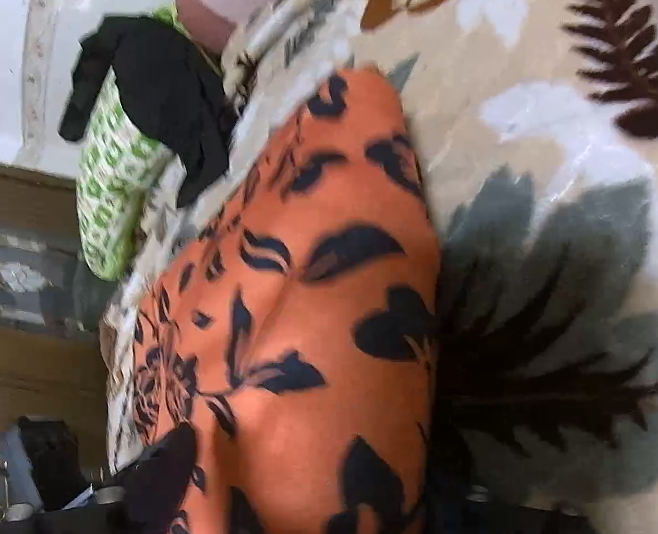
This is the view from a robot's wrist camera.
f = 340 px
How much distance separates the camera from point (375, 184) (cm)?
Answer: 10.9
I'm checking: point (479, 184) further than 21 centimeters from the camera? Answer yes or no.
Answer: No.
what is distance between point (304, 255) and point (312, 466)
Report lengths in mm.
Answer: 60
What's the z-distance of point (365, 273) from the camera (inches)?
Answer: 3.6
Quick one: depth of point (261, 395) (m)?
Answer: 0.088
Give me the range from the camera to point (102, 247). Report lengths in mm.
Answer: 561
